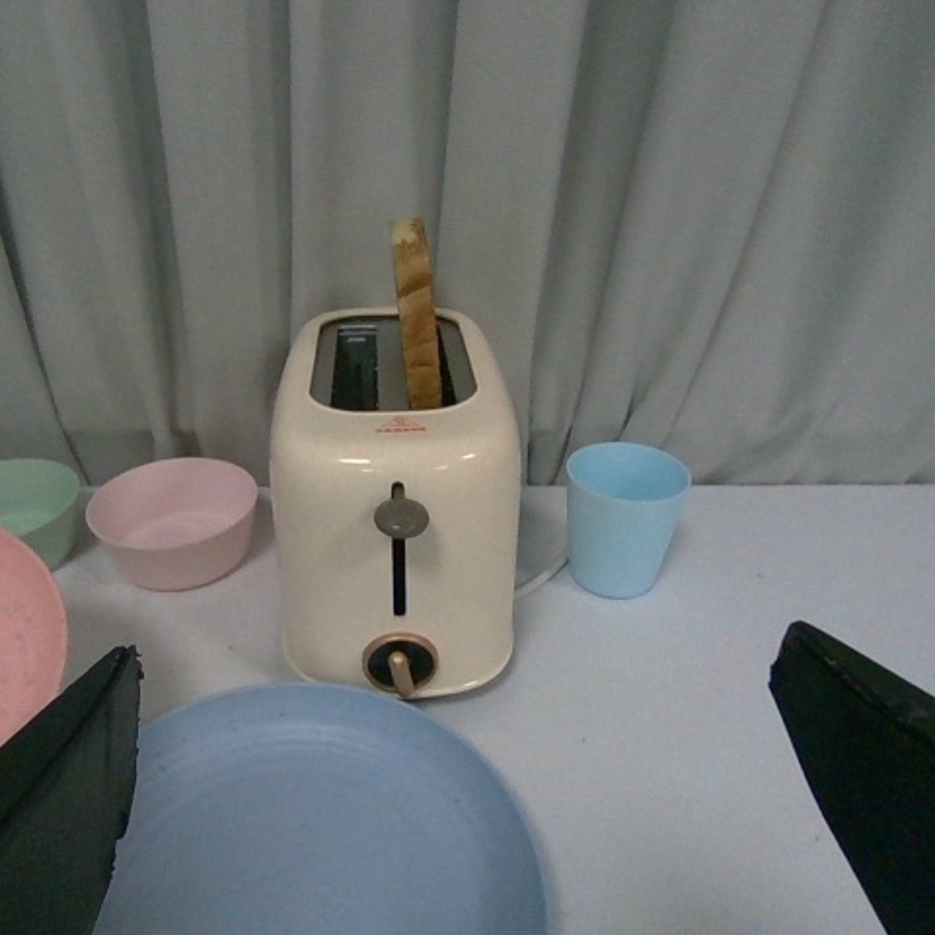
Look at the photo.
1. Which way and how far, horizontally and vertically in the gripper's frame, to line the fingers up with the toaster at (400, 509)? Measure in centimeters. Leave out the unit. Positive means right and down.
[0.8, 11.5]
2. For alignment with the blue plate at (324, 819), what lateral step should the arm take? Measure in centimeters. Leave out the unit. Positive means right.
-2.7
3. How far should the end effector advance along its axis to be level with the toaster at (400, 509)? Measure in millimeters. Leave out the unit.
215
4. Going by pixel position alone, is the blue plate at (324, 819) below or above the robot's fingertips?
below
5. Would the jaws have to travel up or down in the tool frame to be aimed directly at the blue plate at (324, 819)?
down
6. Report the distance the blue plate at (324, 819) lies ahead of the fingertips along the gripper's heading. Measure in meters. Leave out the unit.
0.160
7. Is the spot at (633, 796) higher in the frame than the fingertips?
no
